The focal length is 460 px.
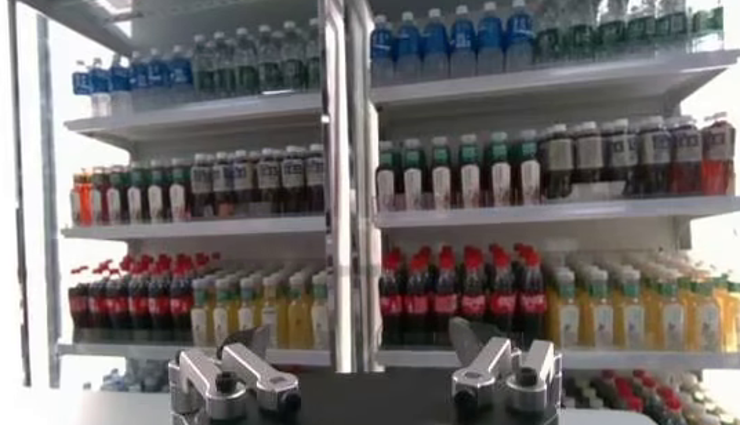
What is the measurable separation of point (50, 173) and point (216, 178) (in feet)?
4.443

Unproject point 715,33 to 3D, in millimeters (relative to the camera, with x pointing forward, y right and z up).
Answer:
(1151, 829, 428)

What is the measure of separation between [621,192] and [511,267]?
0.319m

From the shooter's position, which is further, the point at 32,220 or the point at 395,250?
the point at 32,220

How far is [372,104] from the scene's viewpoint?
124.4 centimetres

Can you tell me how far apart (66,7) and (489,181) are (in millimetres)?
1473

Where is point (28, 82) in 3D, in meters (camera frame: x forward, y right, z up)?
(2.151, -1.651, 0.630)

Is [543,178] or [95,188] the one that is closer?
[543,178]

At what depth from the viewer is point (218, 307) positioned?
4.181 feet

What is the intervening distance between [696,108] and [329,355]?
4.092 feet

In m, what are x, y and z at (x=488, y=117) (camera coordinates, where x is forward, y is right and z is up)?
(1.468, 0.368, 0.295)

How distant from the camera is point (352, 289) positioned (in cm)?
111.5

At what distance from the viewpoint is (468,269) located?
3.839 ft

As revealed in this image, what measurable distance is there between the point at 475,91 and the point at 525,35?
0.636 feet

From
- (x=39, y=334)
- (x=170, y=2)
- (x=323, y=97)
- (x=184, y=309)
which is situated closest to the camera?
(x=323, y=97)

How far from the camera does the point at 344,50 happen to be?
115.7cm

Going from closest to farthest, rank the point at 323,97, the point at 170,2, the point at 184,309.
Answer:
the point at 323,97 < the point at 184,309 < the point at 170,2

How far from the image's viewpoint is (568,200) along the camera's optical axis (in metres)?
1.161

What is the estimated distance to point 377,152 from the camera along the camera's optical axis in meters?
1.246

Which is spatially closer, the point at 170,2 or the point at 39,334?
the point at 170,2

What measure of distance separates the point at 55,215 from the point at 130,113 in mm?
1098

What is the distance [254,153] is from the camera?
4.391 feet

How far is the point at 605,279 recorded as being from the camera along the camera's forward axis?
1.095 meters
